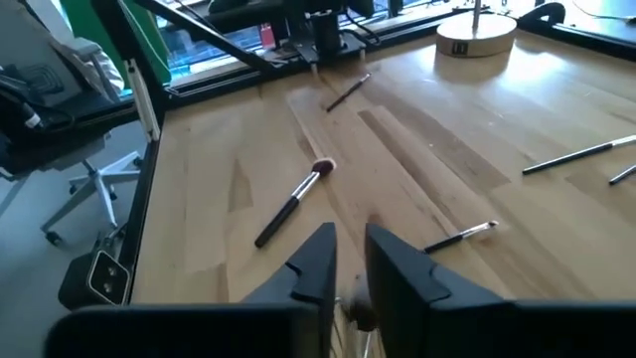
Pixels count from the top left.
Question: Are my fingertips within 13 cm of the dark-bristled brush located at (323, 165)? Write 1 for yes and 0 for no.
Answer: 0

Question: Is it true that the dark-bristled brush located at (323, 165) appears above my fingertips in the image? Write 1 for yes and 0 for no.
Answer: 1

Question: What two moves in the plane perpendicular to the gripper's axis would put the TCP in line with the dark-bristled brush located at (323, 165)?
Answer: left 1.1 cm; down 6.7 cm

